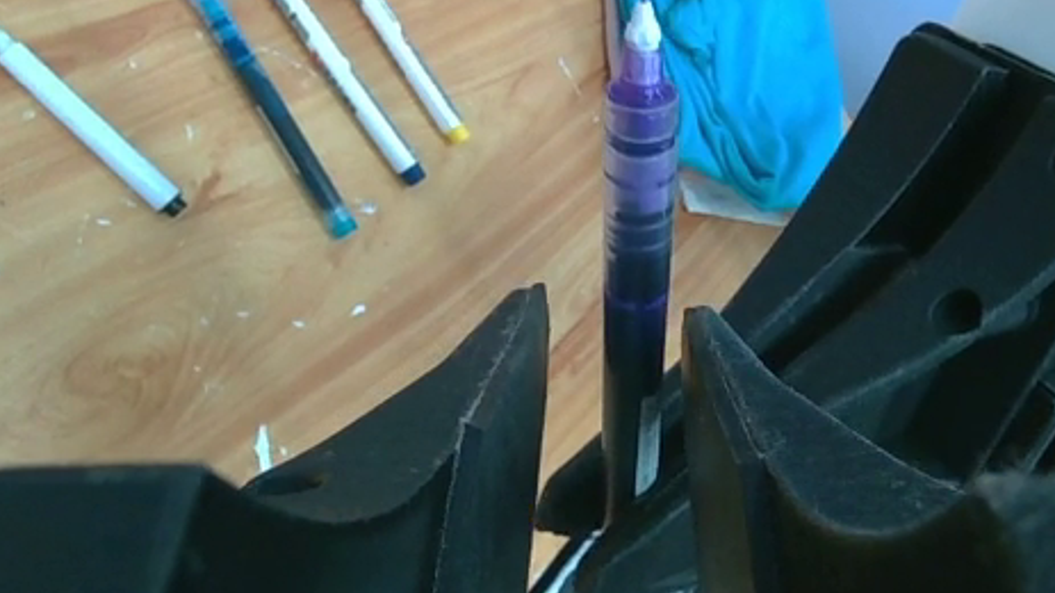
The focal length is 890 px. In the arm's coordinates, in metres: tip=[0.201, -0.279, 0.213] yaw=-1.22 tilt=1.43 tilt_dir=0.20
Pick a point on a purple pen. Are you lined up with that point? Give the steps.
Purple pen: at (639, 96)
Where the gripper would land if it went straight down: (149, 467)
Error right in the picture ≈ -0.034 m, after correcting for the viewing angle (in raw pixels, the point is right of the landing spot)
Error up in the picture ≈ 0.008 m
Picture right, in the arm's axes = (cos(yaw), sin(yaw)) = (cos(-1.22), sin(-1.22)) = (0.344, -0.939)
Picture up, in the arm's axes = (-sin(yaw), cos(yaw)) = (0.939, 0.344)
Move = error right × picture right + error up × picture up = -0.034 × (0.344, -0.939) + 0.008 × (0.939, 0.344) = (-0.004, 0.035) m
New position = tip + move = (0.201, -0.279) + (-0.004, 0.035) = (0.197, -0.244) m
Length of the move = √((-0.004)² + 0.035²) = 0.035 m
Lined up (within 0.02 m)? 0.035 ≥ 0.02, so no
